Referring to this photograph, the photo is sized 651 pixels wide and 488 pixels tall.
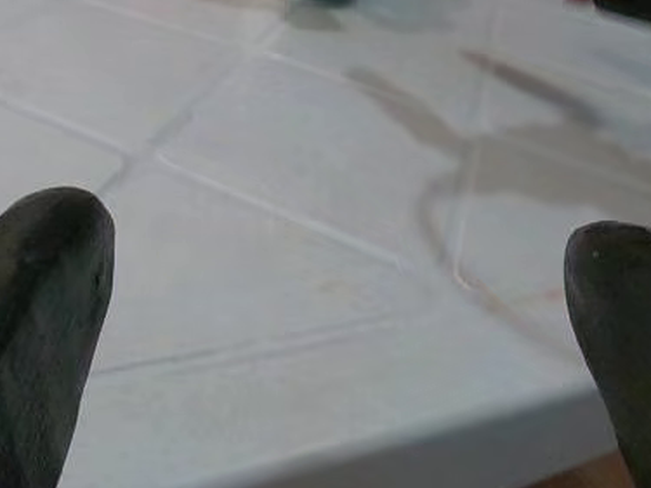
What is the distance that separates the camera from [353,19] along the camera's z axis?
384mm

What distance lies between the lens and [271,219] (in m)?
0.23

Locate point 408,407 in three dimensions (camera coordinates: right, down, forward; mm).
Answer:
(20, 39, 175)

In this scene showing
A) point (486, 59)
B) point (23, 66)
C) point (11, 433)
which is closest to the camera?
point (11, 433)

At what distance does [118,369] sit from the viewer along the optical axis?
0.17 meters

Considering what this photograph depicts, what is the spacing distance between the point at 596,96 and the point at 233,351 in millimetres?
254

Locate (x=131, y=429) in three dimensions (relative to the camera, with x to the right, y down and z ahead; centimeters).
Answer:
(-4.3, 4.1, 15.5)

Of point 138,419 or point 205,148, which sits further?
point 205,148

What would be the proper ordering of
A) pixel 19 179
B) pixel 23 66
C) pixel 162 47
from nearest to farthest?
pixel 19 179, pixel 23 66, pixel 162 47

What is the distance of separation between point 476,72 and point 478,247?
0.15m

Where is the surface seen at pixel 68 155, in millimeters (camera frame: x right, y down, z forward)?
(-89, -31, 235)

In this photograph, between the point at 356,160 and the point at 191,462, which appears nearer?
the point at 191,462

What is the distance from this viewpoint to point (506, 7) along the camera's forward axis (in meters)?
0.45

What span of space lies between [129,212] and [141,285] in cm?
3.4

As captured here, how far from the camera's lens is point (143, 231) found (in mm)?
210

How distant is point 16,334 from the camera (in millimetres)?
66

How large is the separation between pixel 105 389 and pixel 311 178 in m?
0.11

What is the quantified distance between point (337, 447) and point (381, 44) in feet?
0.83

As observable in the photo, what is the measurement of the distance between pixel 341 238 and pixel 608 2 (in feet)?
0.46

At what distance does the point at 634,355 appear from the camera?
86mm

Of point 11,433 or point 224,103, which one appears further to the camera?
point 224,103

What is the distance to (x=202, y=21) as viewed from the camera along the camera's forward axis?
351mm

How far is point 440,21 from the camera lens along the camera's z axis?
15.98 inches
